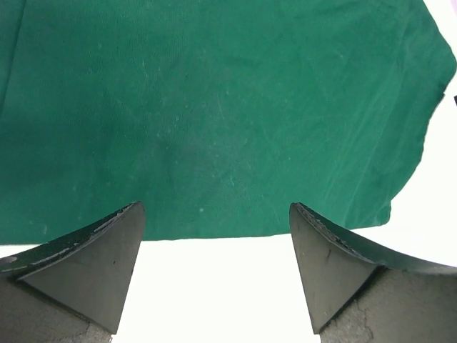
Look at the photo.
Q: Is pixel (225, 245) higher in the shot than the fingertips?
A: no
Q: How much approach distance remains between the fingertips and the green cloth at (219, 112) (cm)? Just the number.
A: 9.8
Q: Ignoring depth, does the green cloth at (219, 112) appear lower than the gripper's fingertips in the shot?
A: no
